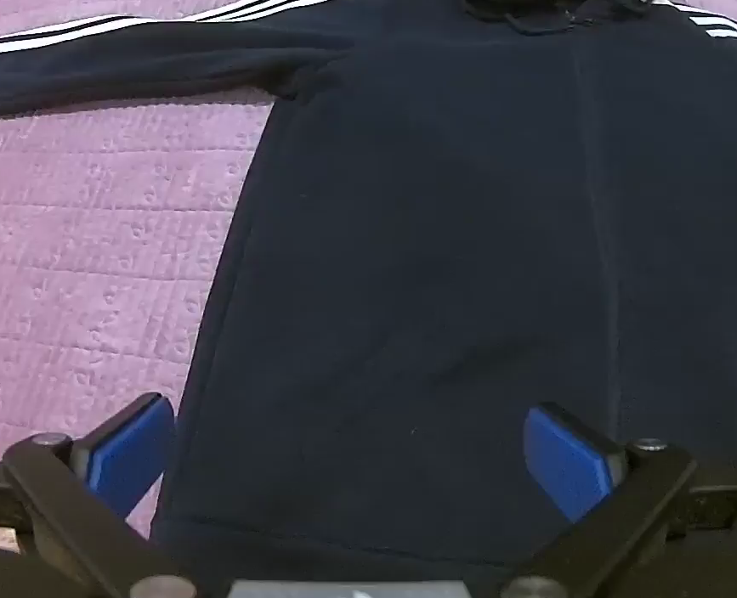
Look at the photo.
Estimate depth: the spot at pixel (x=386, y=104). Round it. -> About 21 in.
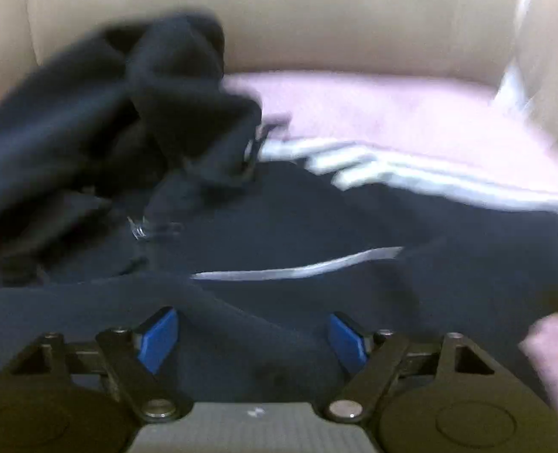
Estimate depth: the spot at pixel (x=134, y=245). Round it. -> About 7 in.
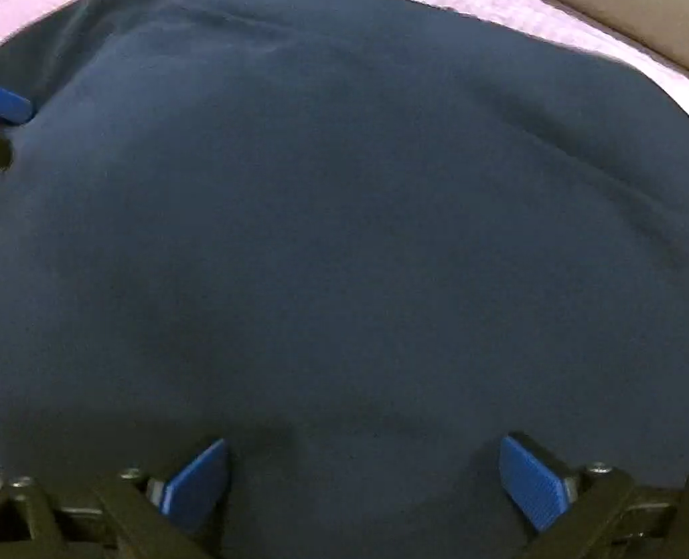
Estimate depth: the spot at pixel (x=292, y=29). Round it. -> About 10 in.
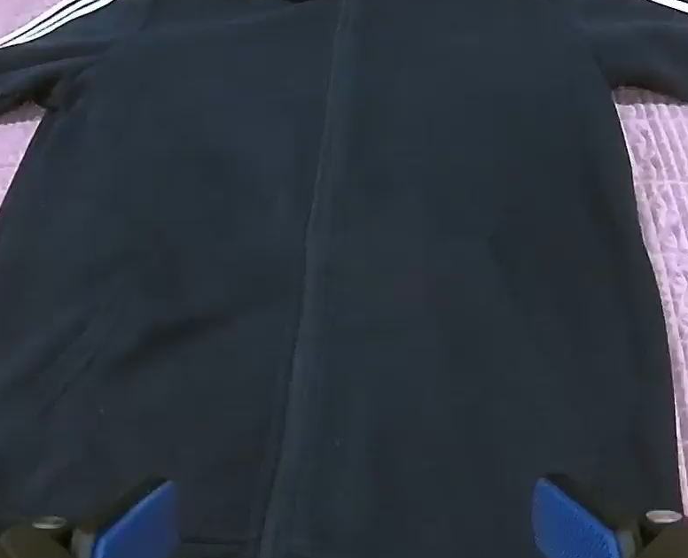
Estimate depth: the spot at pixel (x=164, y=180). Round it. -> About 18 in.
